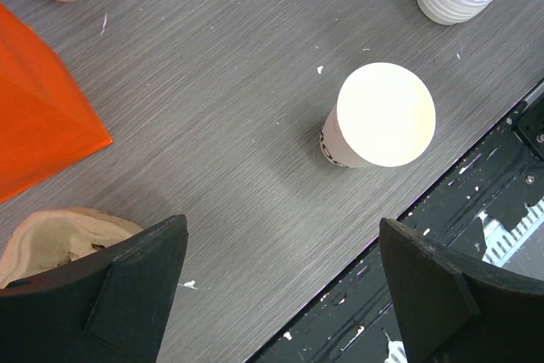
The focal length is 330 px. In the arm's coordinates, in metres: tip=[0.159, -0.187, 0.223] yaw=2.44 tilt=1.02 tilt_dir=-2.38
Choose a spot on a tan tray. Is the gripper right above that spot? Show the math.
Tan tray: pixel (51, 234)
Going straight down, the gripper lands at: (254, 225)
Offset right in the picture ≈ -0.170 m
Offset up in the picture ≈ -0.008 m
Picture right, in the arm's axes = (cos(yaw), sin(yaw)) = (cos(2.44), sin(2.44)) = (-0.764, 0.645)
Picture up, in the arm's axes = (-sin(yaw), cos(yaw)) = (-0.645, -0.764)
Move = offset right × picture right + offset up × picture up = -0.170 × (-0.764, 0.645) + (-0.008) × (-0.645, -0.764) = (0.135, -0.104) m
Target = tip + move = (0.159, -0.187) + (0.135, -0.104) = (0.294, -0.291) m
Distance to move = √(0.135² + (-0.104)²) = 0.170 m
Lined up (within 0.02 m)? 0.170 ≥ 0.02, so no
